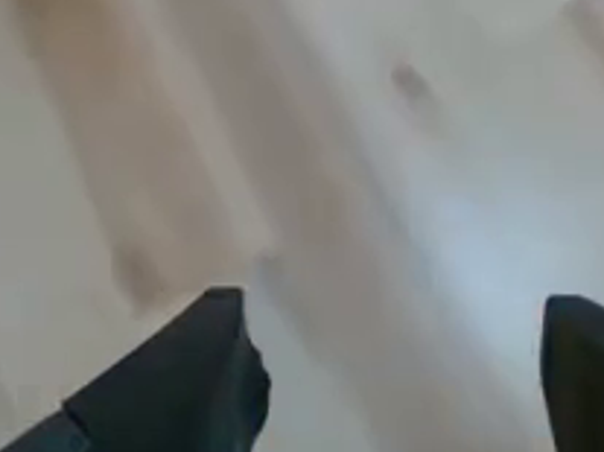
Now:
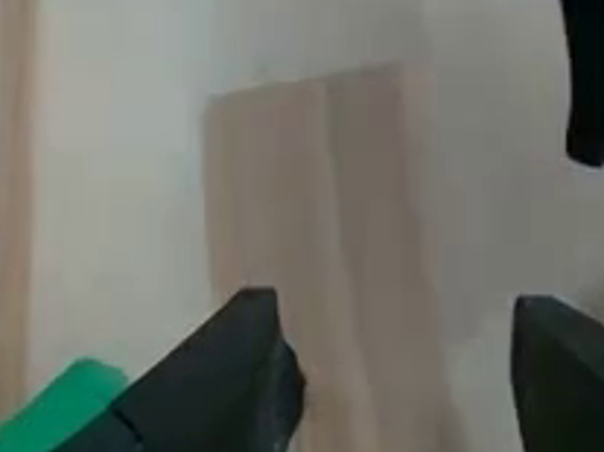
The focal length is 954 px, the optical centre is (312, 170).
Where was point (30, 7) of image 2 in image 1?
out of view
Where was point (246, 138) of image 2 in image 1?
out of view
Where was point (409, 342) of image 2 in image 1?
out of view
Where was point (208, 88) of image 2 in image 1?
out of view
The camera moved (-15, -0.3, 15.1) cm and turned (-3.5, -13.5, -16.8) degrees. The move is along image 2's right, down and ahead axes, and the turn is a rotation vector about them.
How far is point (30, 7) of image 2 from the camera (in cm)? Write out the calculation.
In image 1: out of view, so can't triangulate
Depth by eye ~ 19.6 cm
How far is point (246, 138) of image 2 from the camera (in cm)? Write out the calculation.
In image 1: out of view, so can't triangulate
Depth by eye ~ 17.5 cm
